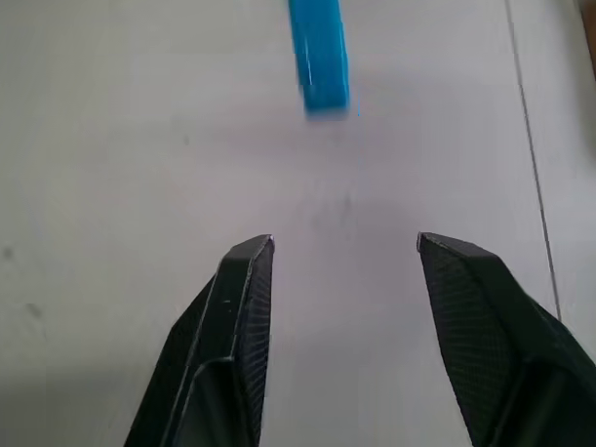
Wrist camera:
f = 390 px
distance camera to point (590,98)	23.6 cm
range to point (516,94)	22.1 cm
depth at point (588,81)	23.7 cm
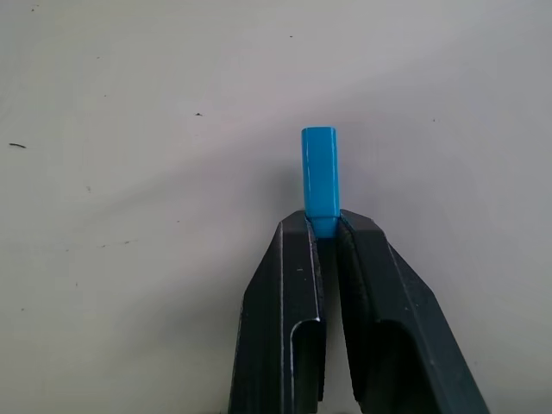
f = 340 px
distance camera to point (194,389)	8.9 cm
range to point (234,260)	10.2 cm
depth at point (312,280)	6.5 cm
